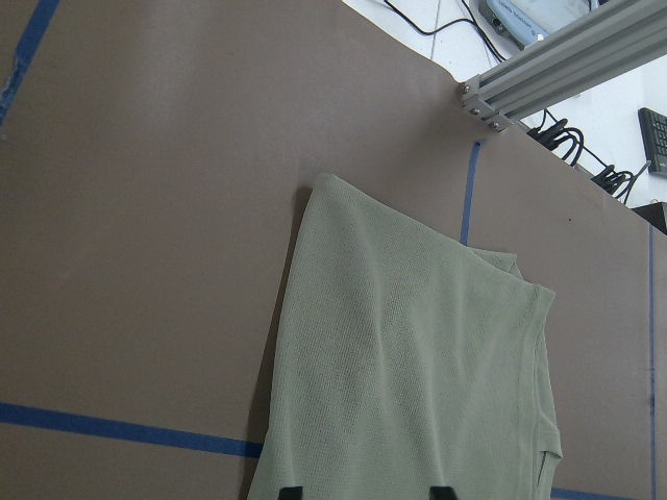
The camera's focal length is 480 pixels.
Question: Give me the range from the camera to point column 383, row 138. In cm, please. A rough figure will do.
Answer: 46

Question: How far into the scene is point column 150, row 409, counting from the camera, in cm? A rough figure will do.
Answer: 30

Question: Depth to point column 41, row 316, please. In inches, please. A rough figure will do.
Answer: 11

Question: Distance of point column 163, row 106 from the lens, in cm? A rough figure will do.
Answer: 34

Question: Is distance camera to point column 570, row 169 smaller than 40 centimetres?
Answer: no

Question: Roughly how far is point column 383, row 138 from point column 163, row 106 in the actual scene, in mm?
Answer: 204

